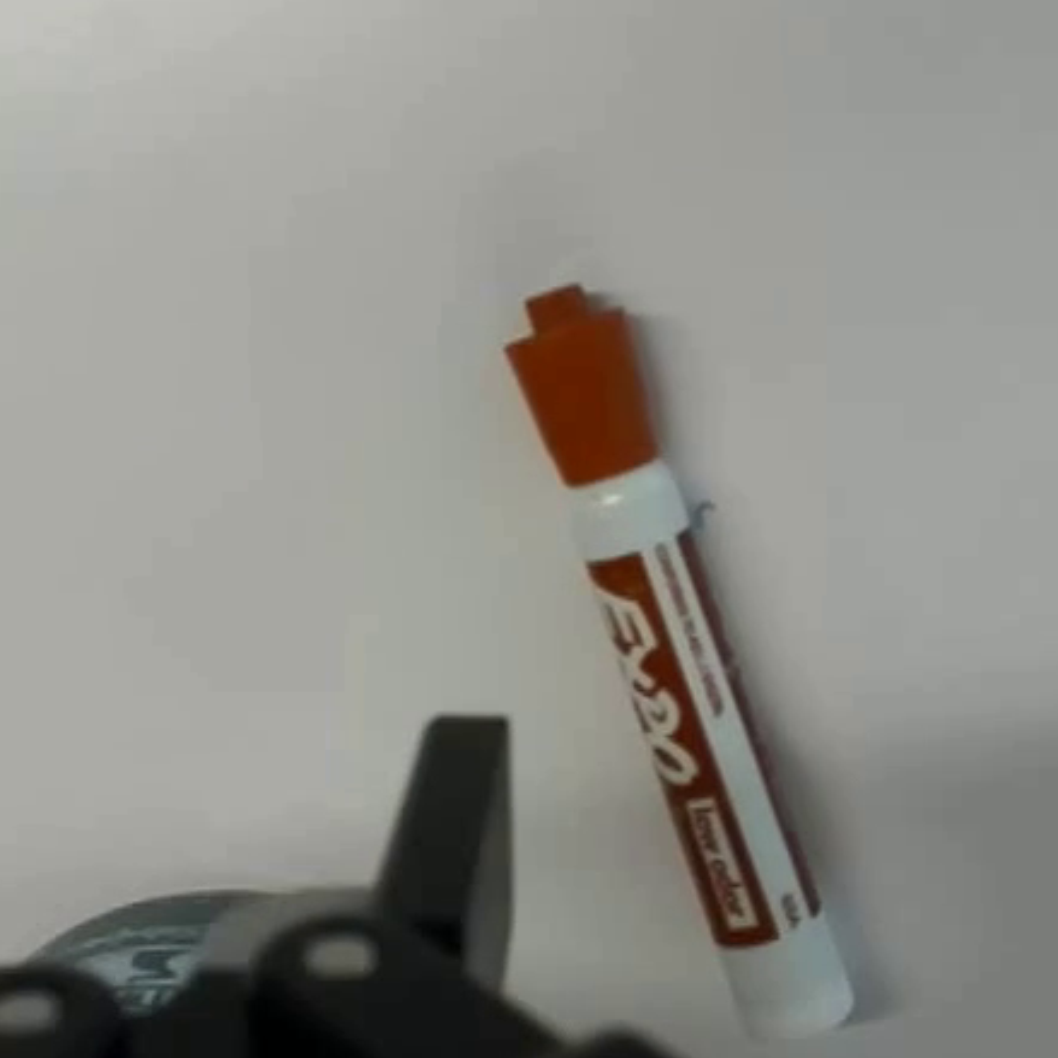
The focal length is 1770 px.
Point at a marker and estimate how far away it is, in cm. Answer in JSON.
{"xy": [574, 362], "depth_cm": 25.3}
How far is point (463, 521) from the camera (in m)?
0.277
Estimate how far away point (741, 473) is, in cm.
27.5
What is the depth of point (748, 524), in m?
0.276
